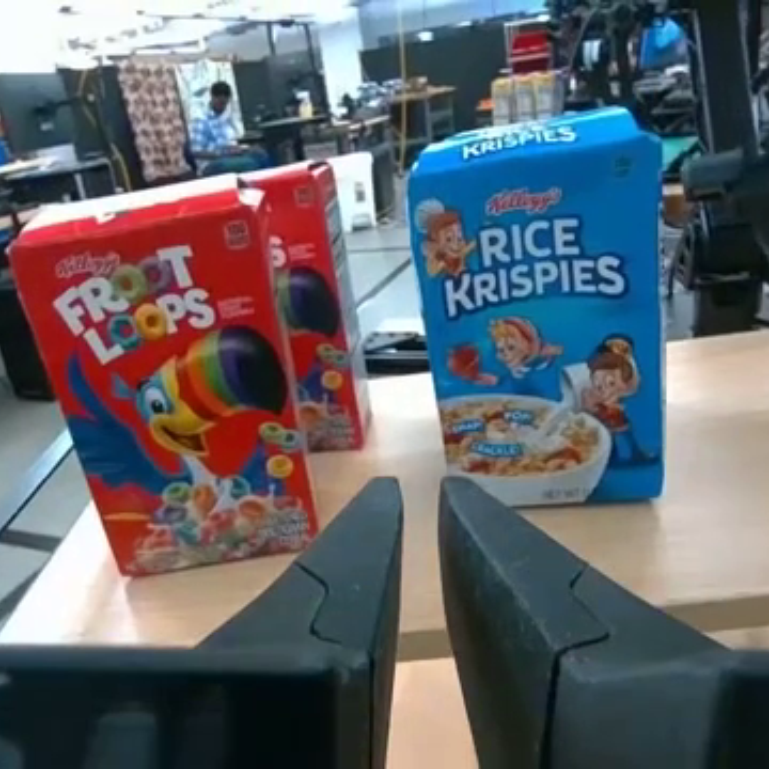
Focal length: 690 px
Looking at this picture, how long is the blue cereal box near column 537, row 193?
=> 124 mm
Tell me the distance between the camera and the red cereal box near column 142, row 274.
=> 201 mm
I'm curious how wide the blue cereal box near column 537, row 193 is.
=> 72 mm
